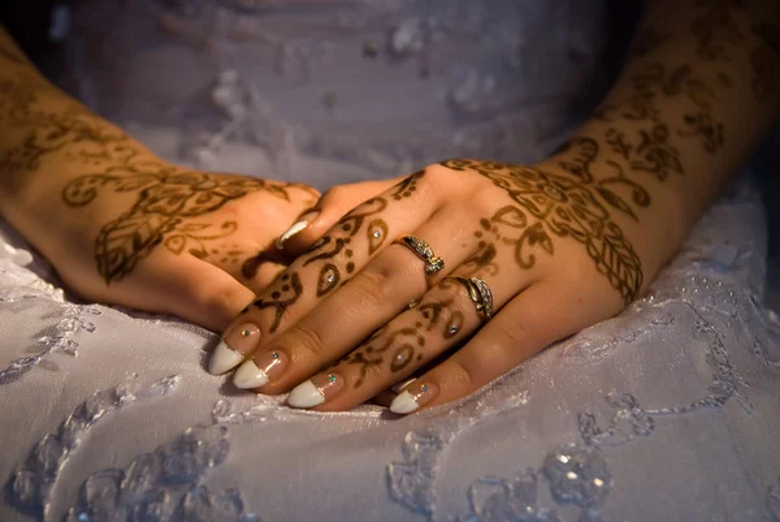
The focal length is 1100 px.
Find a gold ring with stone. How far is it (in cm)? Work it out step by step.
Location: (423, 253)
Endpoints: (402, 236), (440, 270)
Size in pixels = √((440 - 402)² + (270 - 236)²) = 51 px
Physical size ≈ 1.7 cm
Depth = focal length × physical size / size in pixels = 1100 × 1.7 / 51 = 36.7 cm
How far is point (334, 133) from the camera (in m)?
0.51
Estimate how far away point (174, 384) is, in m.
0.34
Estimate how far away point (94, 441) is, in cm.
32.5
